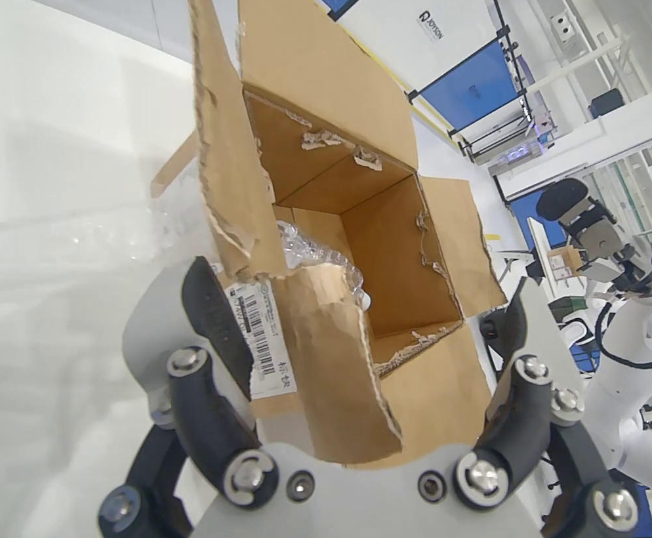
distance camera the spot at <588, 10>
Answer:
Depth: 4.26 m.
distance camera the spot at <161, 135>
Answer:
Depth: 0.36 m.
distance camera the spot at <535, 193>
Answer:
Depth: 5.06 m.
distance camera the spot at <397, 315>
Answer:
Depth: 0.50 m.
distance camera the spot at <586, 48>
Answer:
Depth: 4.22 m.
